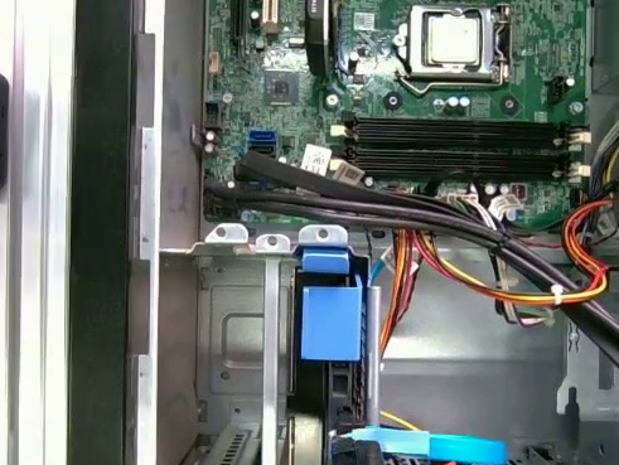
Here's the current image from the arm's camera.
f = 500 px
direct distance the surface at (158,90)–the disk at (329,320) ... 9.8 centimetres.
the disk at (329,320) depth from viewpoint ... 17.5 centimetres.
the surface at (170,67) distance to camera ... 26.5 centimetres.
the surface at (34,182)–the surface at (339,115) distance ... 21.0 centimetres.
the surface at (58,257)–the surface at (170,67) distance ... 16.1 centimetres.
farther one between the surface at (158,90) and the surface at (58,257) ... The surface at (58,257).
est. distance the surface at (542,11) to the surface at (455,353) ... 23.1 centimetres.
